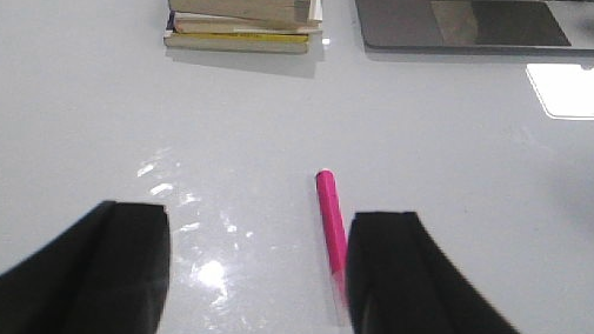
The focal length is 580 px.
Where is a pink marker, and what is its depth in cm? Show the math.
Location: (334, 234)
Edges: (324, 169), (346, 303)
Apparent size = sqrt((346 - 324)^2 + (303 - 169)^2) = 136 px
Physical size ≈ 11.0 cm
Depth = focal length * physical size / apparent size = 580 * 11.0 / 136 = 46.9 cm
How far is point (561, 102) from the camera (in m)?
0.570
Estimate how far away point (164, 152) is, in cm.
51.0
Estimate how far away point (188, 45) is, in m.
0.609
